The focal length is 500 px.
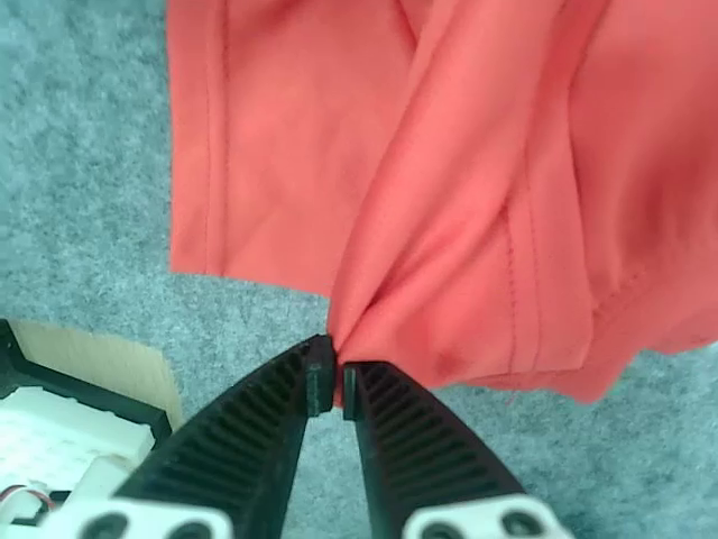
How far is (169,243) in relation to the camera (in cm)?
17.4

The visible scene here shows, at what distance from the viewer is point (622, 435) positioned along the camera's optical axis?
21.2 cm

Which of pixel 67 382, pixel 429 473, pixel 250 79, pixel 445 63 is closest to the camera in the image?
pixel 429 473

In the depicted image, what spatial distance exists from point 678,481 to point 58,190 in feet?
0.880

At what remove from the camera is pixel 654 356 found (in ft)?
0.633

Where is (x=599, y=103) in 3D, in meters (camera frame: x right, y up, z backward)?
(0.065, 0.047, -0.144)

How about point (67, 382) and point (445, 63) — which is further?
point (67, 382)

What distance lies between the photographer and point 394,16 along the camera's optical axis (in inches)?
5.34

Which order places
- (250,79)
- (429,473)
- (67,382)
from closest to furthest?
(429,473) < (250,79) < (67,382)

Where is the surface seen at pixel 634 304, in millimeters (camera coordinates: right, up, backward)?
(86, -11, -165)

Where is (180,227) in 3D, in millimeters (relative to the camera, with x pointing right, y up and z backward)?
(-64, 14, -171)

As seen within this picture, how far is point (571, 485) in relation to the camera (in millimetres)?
226

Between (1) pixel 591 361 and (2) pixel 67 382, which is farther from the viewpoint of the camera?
(2) pixel 67 382

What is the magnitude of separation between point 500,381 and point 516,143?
95 mm

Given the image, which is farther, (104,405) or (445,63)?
(104,405)

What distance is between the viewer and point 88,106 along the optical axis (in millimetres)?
150

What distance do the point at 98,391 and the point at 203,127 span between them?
0.125 metres

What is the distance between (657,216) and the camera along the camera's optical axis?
15.5 cm

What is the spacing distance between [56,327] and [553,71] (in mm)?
196

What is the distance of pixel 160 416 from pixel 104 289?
6.5cm

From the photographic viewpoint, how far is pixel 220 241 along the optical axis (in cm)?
17.3

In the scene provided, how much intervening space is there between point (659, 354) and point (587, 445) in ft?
0.168

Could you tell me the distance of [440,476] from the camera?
0.283ft
